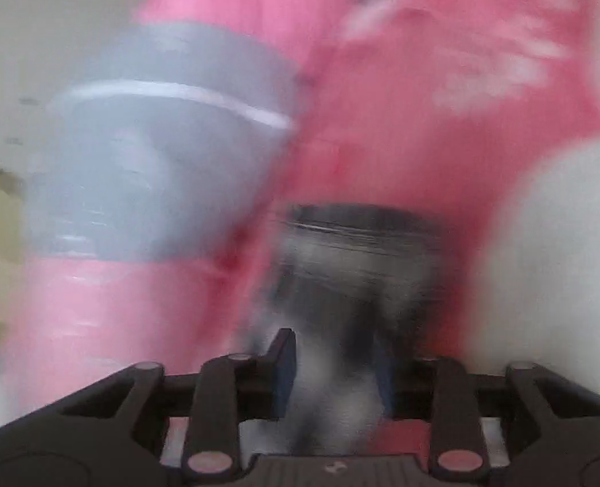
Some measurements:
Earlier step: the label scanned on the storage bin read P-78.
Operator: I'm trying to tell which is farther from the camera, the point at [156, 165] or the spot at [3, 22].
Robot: spot at [3, 22]
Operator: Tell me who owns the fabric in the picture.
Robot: I can't tell who owns the fabric from a photo.
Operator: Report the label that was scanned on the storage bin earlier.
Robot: The storage bin's label read P-78.
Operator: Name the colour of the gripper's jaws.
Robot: The gripper's jaws are mostly black.
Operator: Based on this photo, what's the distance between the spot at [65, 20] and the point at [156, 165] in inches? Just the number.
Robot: 100.2
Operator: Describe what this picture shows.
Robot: A blurry view past a dark gripper shows a dark grey object on reddish-pink fabric, with a pink and grey item beside it on the left and something whitish on the right.
